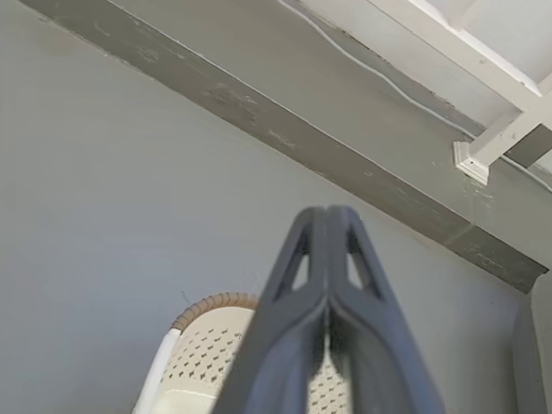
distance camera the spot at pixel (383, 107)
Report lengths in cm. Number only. 89.9
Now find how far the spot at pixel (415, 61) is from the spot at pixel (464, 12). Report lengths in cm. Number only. 30.4
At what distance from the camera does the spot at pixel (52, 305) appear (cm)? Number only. 51.5
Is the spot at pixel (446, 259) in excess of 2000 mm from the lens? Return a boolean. False
